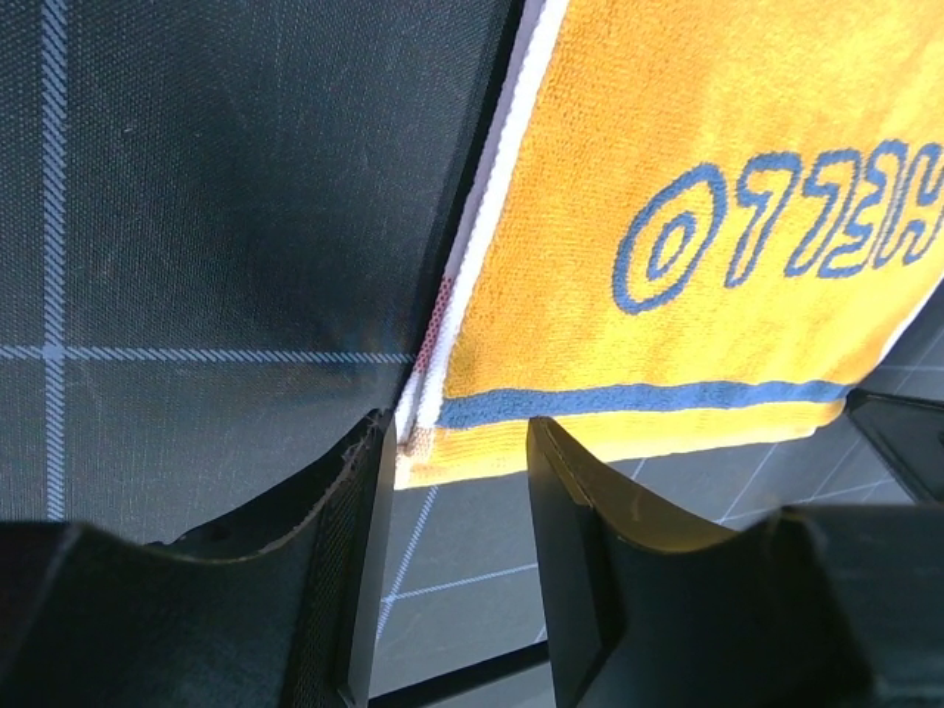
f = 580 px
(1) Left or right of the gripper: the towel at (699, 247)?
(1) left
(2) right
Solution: (2) right
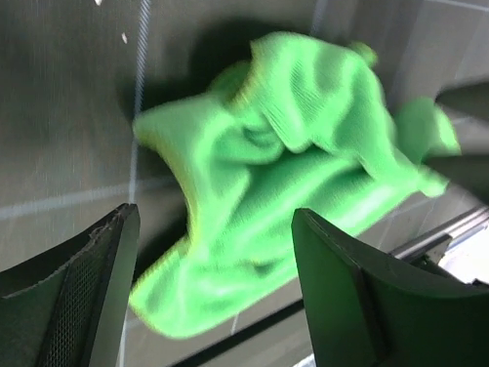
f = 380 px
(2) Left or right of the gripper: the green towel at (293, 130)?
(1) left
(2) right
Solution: (2) right
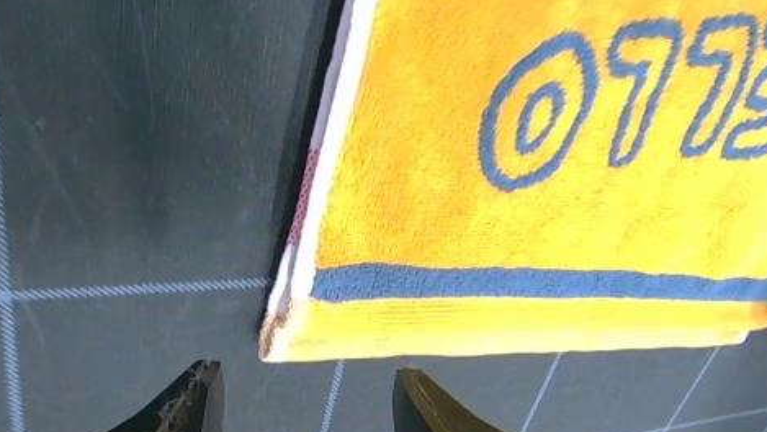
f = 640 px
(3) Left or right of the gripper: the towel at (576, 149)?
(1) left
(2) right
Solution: (2) right
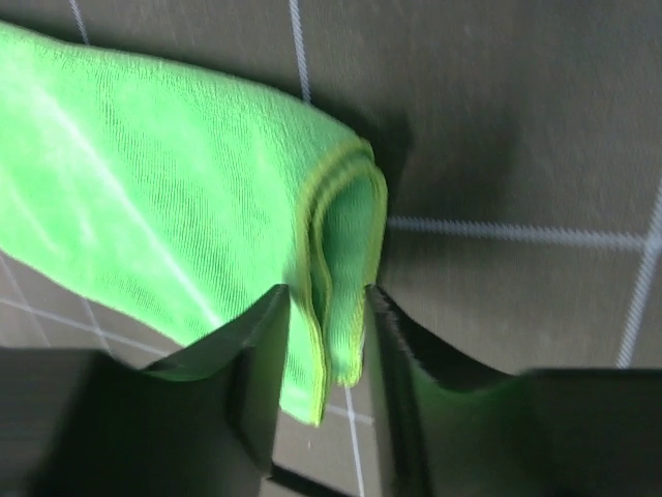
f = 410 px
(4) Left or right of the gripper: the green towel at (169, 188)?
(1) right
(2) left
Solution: (2) left
